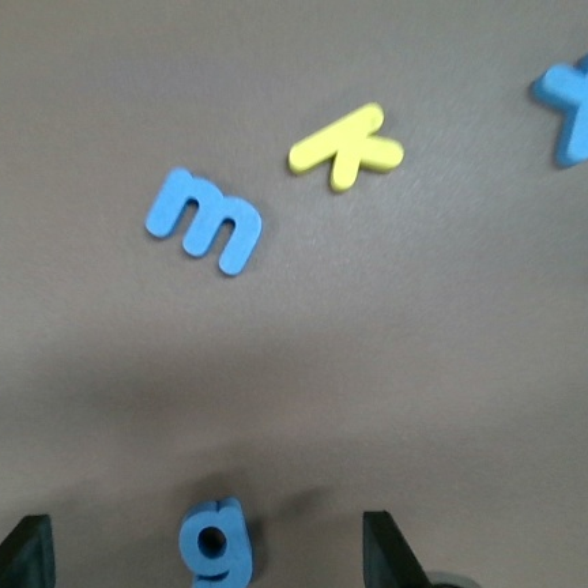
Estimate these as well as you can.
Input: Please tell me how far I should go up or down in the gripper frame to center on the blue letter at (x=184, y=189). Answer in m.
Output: up by 0.104
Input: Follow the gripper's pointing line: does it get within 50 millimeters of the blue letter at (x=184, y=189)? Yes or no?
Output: No
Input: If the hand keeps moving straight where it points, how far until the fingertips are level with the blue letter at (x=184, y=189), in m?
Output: 0.023
